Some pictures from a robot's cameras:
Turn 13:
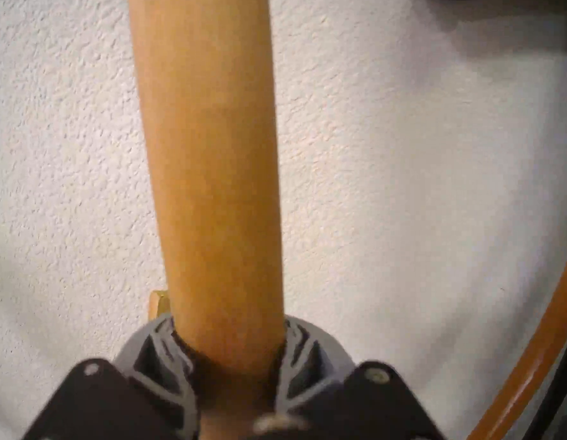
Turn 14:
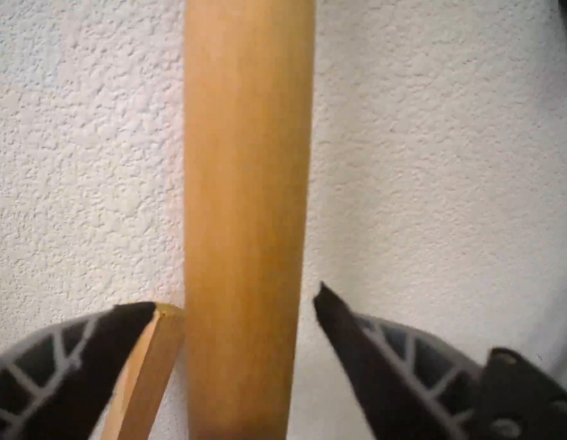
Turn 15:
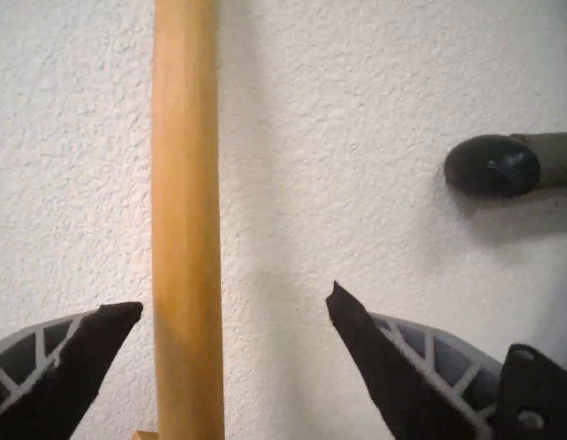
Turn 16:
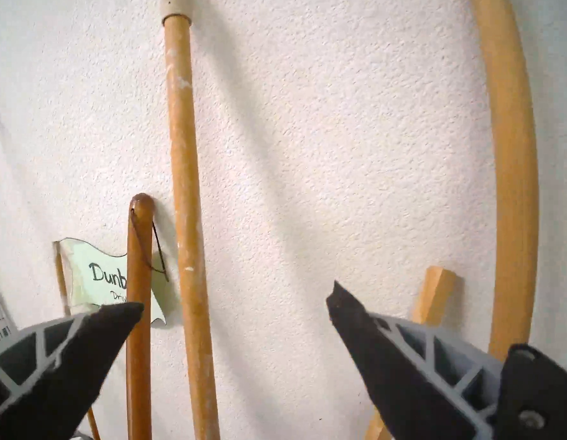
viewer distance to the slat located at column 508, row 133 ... 21.2 cm
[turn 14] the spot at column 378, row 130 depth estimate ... 14.4 cm
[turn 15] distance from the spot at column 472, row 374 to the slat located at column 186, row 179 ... 10.8 cm
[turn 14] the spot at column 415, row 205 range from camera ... 16.2 cm
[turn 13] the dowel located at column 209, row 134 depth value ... 7.0 cm
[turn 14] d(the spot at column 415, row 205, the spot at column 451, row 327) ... 9.7 cm
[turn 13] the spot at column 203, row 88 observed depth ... 6.8 cm
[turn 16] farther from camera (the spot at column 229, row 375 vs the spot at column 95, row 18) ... the spot at column 229, row 375
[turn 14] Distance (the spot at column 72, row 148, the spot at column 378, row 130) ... 13.8 cm
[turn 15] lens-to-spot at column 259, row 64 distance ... 17.4 cm
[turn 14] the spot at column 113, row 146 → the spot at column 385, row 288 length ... 15.9 cm
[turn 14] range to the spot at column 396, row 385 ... 7.5 cm
